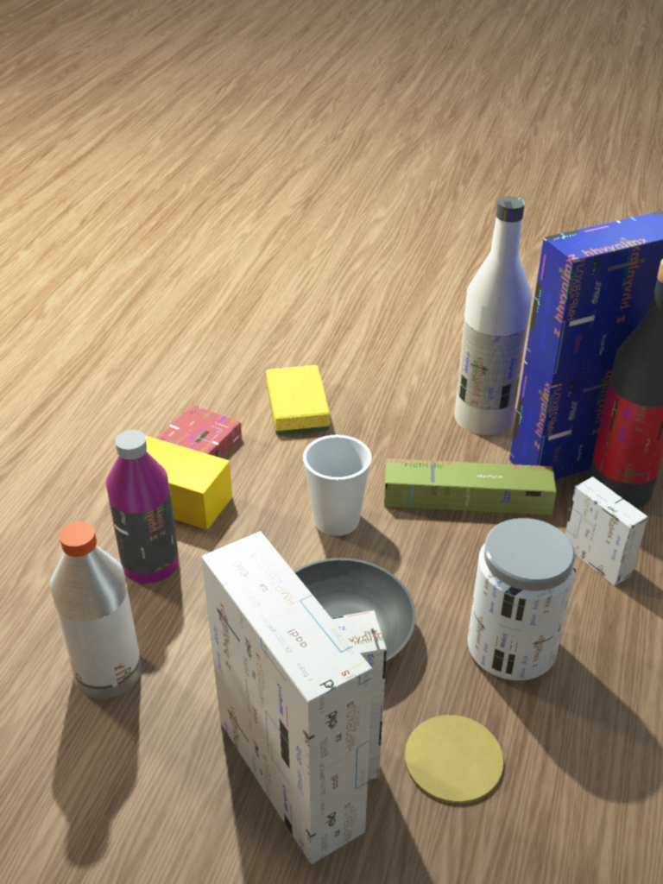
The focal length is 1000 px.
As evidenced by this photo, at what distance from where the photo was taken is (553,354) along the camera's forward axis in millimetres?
1069

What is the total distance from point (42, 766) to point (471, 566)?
1.577 feet

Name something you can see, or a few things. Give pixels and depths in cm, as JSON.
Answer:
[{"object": "cup", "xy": [337, 493], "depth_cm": 107.0}]

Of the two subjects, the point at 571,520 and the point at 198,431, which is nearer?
the point at 571,520

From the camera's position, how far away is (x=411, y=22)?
2.550 m

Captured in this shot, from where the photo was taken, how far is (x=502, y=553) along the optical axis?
904 mm

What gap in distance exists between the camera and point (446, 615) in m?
1.033

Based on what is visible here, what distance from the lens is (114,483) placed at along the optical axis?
993mm

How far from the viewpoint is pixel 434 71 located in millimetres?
2278

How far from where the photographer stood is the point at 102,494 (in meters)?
1.175

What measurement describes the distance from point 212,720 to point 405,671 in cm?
19.3

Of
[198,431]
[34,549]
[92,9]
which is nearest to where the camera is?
[34,549]

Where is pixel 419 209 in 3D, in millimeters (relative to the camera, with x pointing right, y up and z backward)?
(155, 408, -1744)

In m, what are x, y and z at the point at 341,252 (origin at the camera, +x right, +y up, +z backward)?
(0.016, 0.309, -1.625)

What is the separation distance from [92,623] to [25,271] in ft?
2.816

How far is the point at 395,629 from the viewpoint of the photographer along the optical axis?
100.2cm

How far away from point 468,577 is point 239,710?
327mm

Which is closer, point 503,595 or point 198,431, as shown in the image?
point 503,595
